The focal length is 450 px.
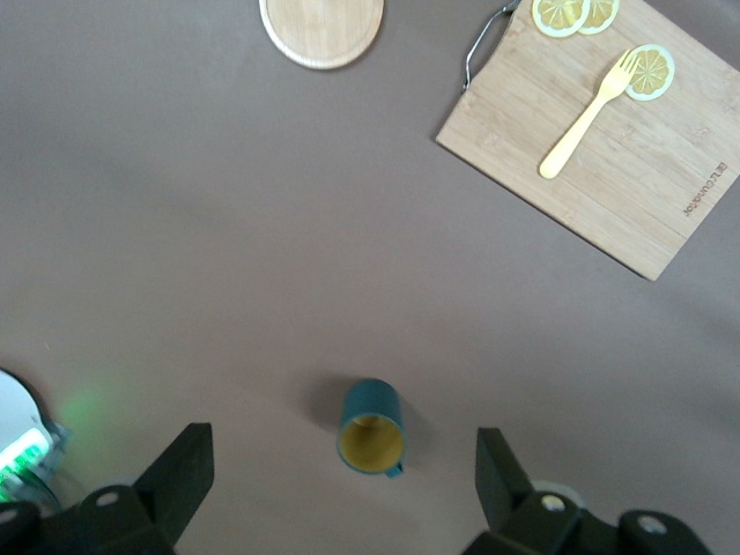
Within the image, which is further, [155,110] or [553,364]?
[553,364]

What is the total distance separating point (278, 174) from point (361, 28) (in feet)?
0.617

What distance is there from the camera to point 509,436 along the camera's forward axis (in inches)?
24.80

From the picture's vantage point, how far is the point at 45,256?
567mm

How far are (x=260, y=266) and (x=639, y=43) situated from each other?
50.7cm

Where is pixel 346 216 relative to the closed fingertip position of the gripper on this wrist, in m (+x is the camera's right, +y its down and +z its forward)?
(-0.023, -0.143, 0.390)

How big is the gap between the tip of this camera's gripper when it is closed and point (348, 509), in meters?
0.567

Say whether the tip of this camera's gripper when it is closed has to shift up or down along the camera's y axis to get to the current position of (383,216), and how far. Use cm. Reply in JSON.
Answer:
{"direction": "up", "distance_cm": 14.3}

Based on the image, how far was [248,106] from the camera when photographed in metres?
0.522

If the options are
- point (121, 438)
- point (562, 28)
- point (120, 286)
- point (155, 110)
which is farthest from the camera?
point (121, 438)

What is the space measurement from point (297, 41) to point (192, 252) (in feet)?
0.924

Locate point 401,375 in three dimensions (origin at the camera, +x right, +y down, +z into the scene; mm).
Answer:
(38, 126, 607)

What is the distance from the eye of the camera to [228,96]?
52.0cm

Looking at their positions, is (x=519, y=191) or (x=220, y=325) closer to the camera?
(x=519, y=191)

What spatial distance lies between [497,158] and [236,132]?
30.9cm

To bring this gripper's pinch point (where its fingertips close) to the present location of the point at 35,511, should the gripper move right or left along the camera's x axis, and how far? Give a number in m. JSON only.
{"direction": "left", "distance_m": 0.068}

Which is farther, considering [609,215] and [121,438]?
[121,438]

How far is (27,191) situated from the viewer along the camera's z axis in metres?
0.547

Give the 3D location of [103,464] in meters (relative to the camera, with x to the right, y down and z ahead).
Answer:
(-0.390, 0.263, 0.641)

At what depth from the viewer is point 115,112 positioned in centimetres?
52.4

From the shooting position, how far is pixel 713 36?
498 millimetres

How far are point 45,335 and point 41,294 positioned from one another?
0.191 feet

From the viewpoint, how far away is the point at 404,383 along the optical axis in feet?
2.003

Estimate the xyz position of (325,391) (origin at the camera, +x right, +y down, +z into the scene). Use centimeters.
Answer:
(-6.6, 14.9, 61.3)

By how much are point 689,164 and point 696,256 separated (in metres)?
0.119

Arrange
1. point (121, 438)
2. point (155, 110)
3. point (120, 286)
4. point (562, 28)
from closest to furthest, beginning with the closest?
point (562, 28)
point (155, 110)
point (120, 286)
point (121, 438)

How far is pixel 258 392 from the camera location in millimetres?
614
